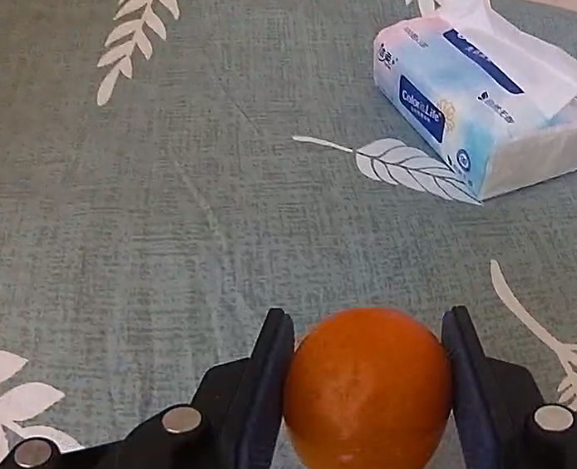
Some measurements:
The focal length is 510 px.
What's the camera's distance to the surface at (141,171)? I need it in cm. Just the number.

26.8

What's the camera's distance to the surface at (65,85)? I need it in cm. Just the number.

31.5

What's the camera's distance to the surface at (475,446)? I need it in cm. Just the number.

8.1

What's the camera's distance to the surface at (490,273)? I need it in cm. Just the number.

23.3

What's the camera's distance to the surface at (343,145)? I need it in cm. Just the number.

29.0

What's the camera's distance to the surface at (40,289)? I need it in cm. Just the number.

21.5

